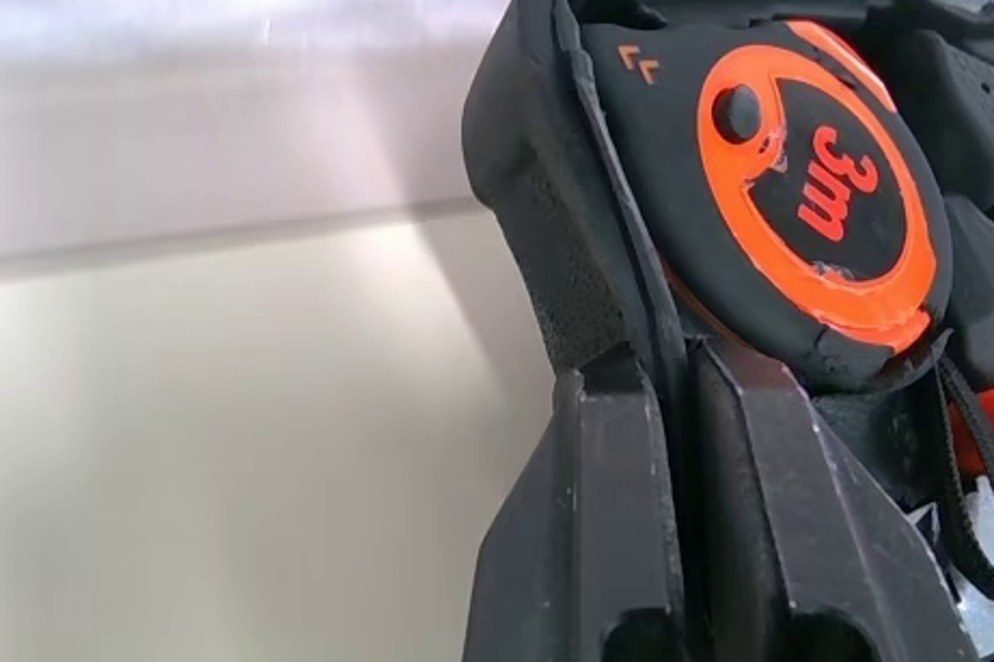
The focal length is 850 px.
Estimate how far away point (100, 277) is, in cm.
13.7
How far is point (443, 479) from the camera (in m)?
0.14
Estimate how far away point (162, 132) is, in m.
0.15
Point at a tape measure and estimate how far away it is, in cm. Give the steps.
Position in the image: (775, 162)
Edge pixels: (719, 26), (864, 384)
Apparent size = √((864 − 719)² + (384 − 26)²) = 386 px
Actual size ≈ 5.4 cm
Depth = focal length × actual size / apparent size = 850 × 5.4 / 386 = 11.9 cm
